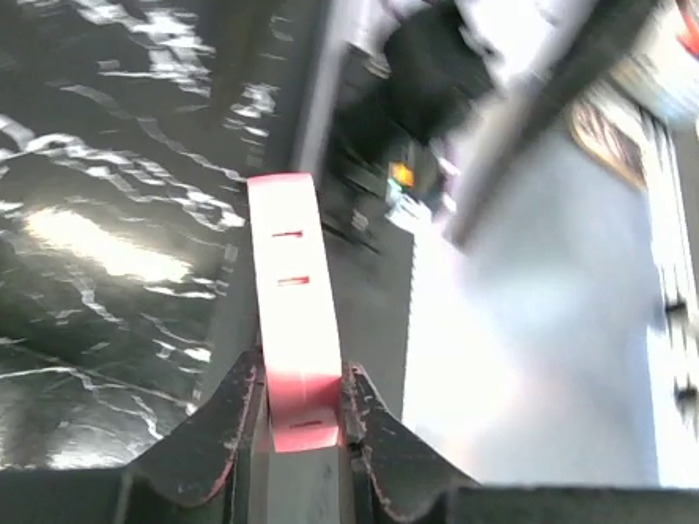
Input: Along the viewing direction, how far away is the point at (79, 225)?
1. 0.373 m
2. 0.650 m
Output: 1. 0.373 m
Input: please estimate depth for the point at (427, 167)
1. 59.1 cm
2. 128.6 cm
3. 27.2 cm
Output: 1. 59.1 cm
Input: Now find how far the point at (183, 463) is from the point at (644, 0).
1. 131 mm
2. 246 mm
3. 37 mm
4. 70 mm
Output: 1. 131 mm
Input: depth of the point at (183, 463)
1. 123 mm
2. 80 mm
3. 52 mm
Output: 2. 80 mm
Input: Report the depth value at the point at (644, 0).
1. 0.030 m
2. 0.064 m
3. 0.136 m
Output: 3. 0.136 m
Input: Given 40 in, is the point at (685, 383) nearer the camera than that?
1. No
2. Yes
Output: 2. Yes
